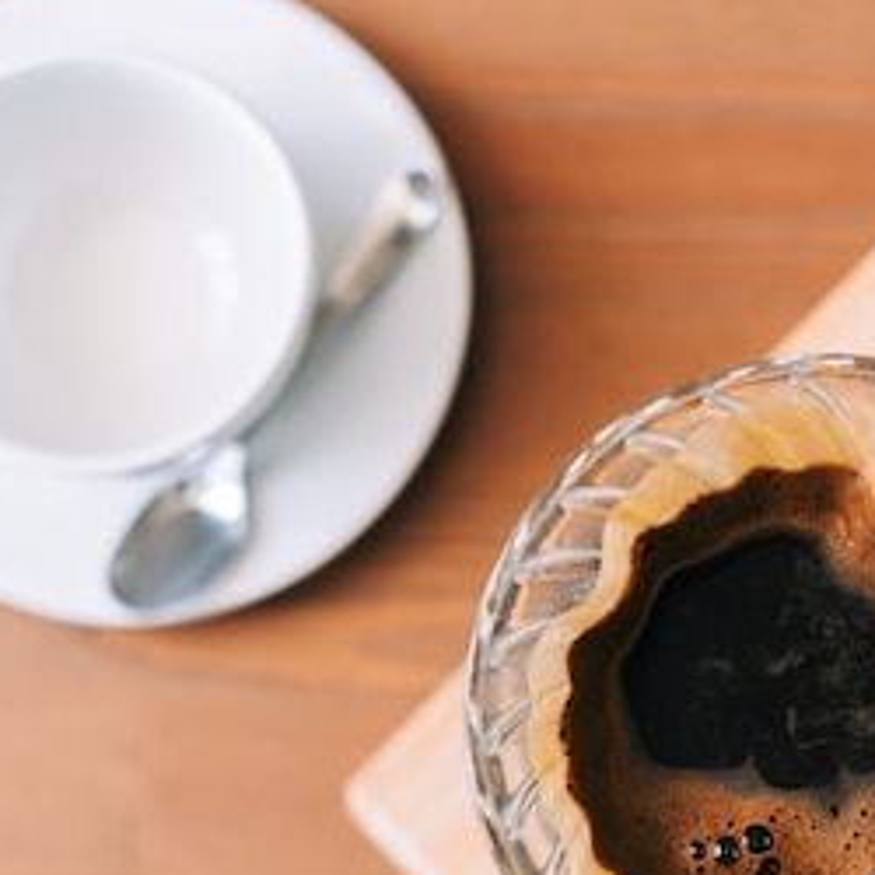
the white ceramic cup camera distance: 67.2 cm
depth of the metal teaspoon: 65.5 cm
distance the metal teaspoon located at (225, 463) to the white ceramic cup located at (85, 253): 5.6 cm
